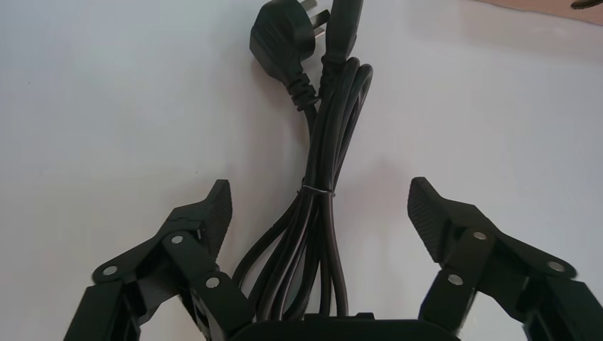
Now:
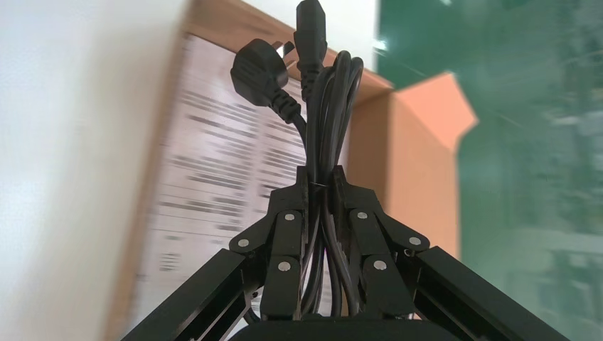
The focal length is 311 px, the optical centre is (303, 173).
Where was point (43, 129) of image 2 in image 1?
out of view
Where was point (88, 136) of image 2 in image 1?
out of view
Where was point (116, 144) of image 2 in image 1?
out of view
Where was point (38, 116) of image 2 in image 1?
out of view
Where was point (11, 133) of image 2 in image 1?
out of view
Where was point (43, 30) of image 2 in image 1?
out of view
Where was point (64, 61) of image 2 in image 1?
out of view
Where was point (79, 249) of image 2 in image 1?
out of view
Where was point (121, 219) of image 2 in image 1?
out of view
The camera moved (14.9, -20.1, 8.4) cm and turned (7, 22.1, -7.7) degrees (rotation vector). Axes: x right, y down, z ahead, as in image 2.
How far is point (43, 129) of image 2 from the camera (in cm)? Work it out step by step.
Same point in image 1: out of view, so can't triangulate
Estimated depth ≈ 17.5 cm
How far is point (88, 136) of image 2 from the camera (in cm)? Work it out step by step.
Same point in image 1: out of view, so can't triangulate
Estimated depth ≈ 18.7 cm
